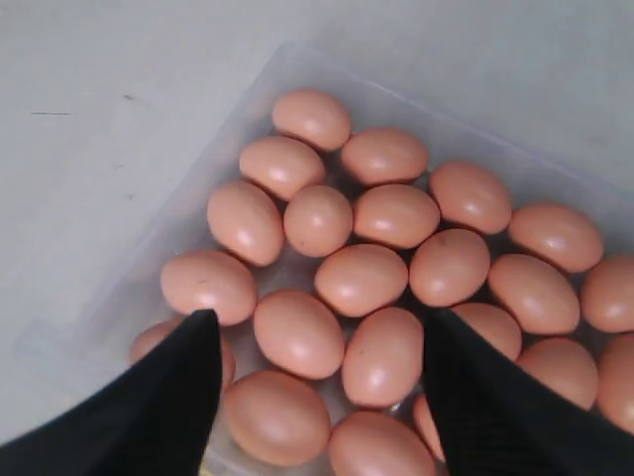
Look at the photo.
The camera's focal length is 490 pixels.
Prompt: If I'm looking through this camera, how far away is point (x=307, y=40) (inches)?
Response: Approximately 15.7 in

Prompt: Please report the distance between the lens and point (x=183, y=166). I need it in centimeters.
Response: Approximately 35.1 cm

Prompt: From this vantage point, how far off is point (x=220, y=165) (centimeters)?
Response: Approximately 34.1 cm

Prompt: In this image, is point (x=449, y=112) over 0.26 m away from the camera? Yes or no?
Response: Yes

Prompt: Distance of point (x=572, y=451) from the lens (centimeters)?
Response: Approximately 6.3 cm

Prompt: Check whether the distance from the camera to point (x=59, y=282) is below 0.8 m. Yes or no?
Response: Yes

